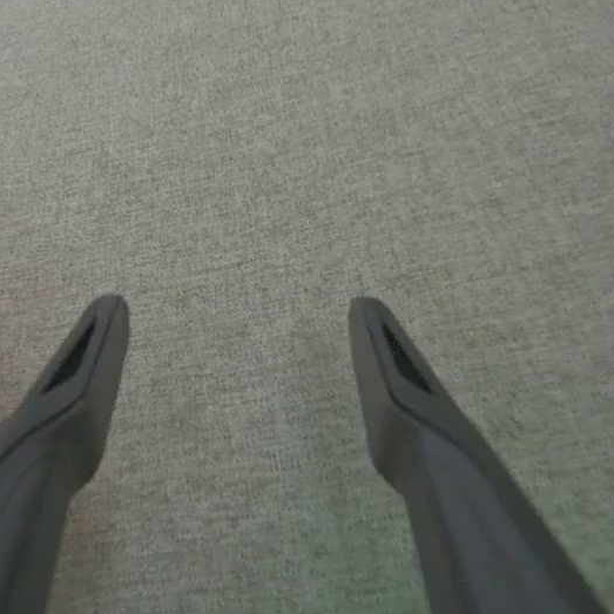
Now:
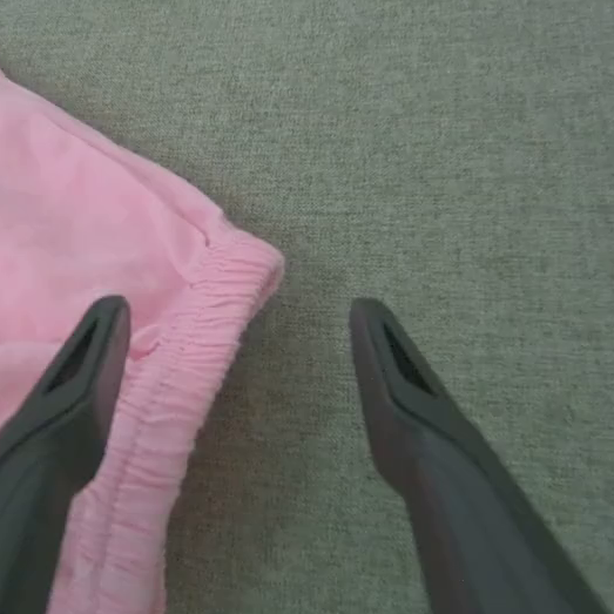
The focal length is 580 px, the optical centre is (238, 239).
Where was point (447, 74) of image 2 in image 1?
[314, 106]
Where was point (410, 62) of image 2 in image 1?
[276, 102]
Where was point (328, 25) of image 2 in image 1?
[190, 84]
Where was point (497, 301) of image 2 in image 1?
[410, 320]
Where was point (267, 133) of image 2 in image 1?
[144, 200]
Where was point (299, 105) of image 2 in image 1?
[174, 165]
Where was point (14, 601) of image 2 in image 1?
on the gripper
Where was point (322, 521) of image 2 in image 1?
out of view
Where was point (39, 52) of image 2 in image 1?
out of view
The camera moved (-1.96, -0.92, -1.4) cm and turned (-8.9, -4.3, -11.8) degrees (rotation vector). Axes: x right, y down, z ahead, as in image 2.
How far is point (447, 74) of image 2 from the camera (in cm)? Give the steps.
Match in image 1: (314, 106)
Lens distortion: small
Corrected for the turn = (314, 106) rotated by (8.9, 4.3, 11.8) degrees = (400, 29)
Disparity in x = 400 - 447 = -47 px
Pixels from centre = 400 - 238 = 162 px
Depth = (focal length × move right - pixels from centre × move ahead) / disparity = (580 × (-1.96) - 162 × (-1.4)) / (-47) = (-1136.8 - (-226.8)) / (-47) = -910 / (-47) = 19.4 cm
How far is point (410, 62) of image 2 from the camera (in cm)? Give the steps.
Match in image 1: (276, 102)
Lens distortion: small
Corrected for the turn = (276, 102) rotated by (8.9, 4.3, 11.8) degrees = (361, 17)
Disparity in x = 361 - 410 = -49 px
Pixels from centre = 361 - 238 = 123 px
Depth = (focal length × move right - pixels from centre × move ahead) / disparity = (580 × (-1.96) - 123 × (-1.4)) / (-49) = (-1136.8 - (-172.2)) / (-49) = -964.6 / (-49) = 19.7 cm
